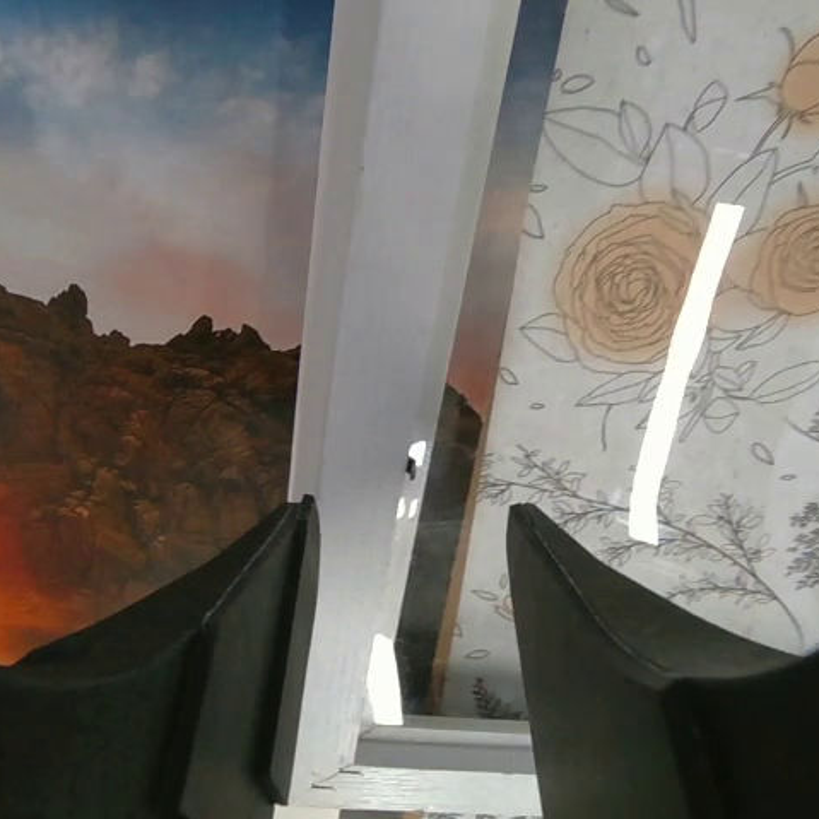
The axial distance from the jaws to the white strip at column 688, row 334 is 2 inches.
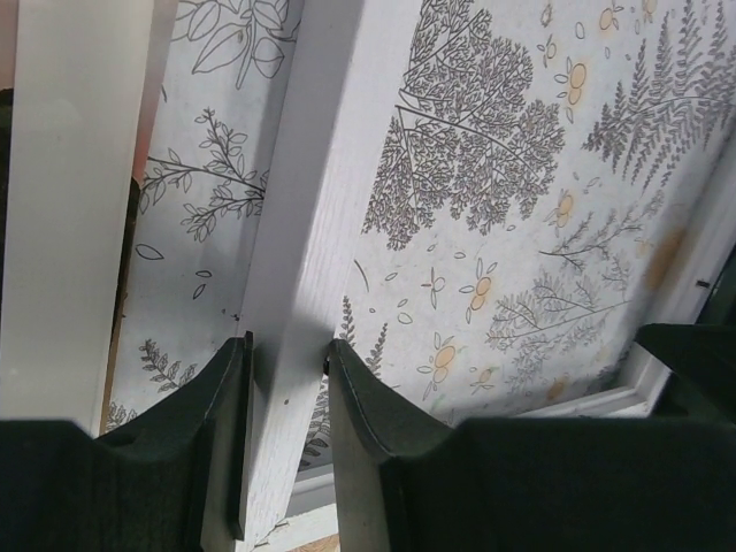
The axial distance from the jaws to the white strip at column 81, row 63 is 1 inch.
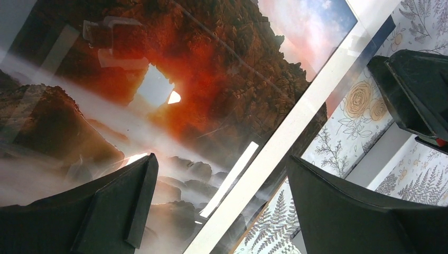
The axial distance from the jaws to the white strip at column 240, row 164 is 1 inch.
